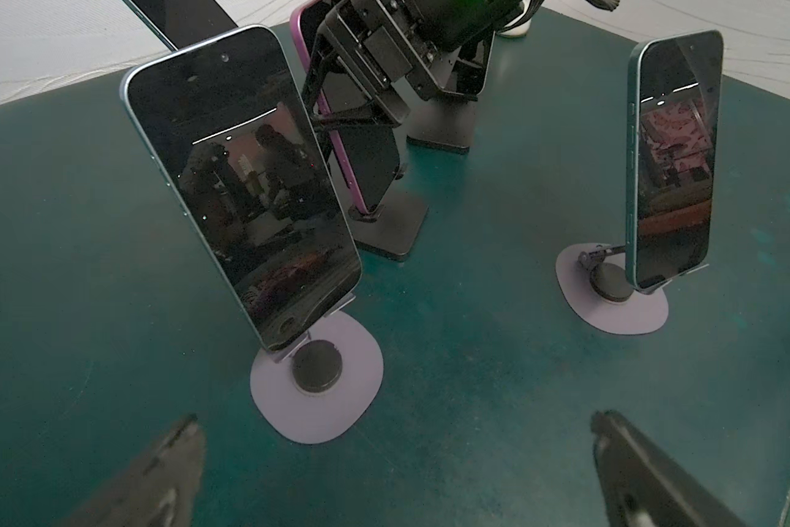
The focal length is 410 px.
Straight-line range from the fingertips to the purple-edged phone located at <365, 146>: 237 mm.
